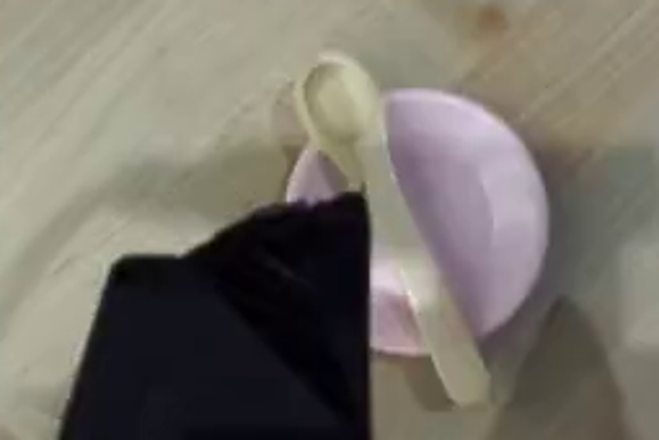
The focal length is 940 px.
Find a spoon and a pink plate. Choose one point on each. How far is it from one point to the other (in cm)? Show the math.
Spoon: pixel (337, 97), depth ≈ 28.3 cm
Pink plate: pixel (469, 177), depth ≈ 29.0 cm
Offset across the image ≈ 4.7 cm
Depth offset = 29.0 - 28.3 = 0.7 cm
Distance = sqrt(offset across the image^2 + depth offset^2) = sqrt(4.7^2 + 0.7^2) = 4.8 cm
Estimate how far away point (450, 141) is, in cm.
29.1
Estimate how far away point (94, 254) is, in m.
0.288
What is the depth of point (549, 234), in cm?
29.4
